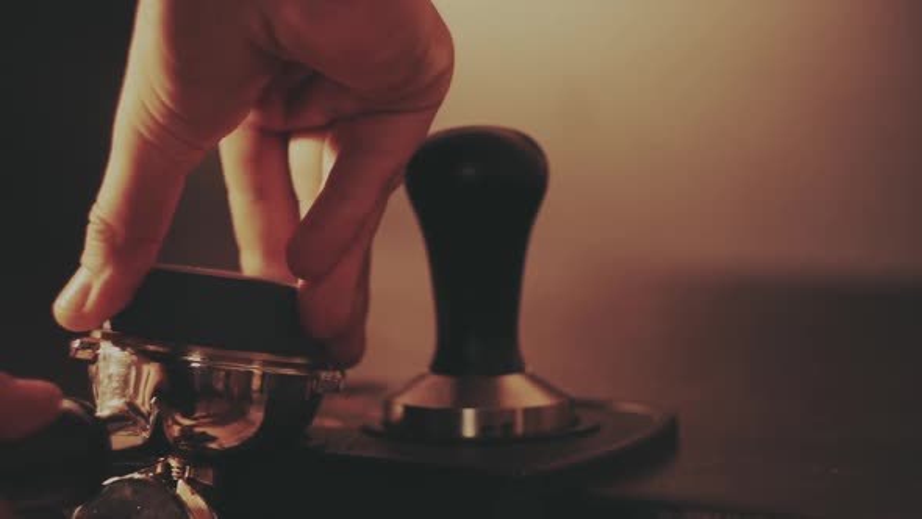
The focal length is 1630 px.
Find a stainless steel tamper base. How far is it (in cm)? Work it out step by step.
Pixel: (478, 408)
Endpoints: (383, 410), (574, 408)
Size in pixels = √((574 − 383)² + (410 − 408)²) = 191 px
Actual size ≈ 5.8 cm
Depth = focal length × actual size / size in pixels = 1630 × 5.8 / 191 = 49.5 cm
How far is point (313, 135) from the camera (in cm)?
52.8
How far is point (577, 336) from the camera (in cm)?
65.5
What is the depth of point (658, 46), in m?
0.63
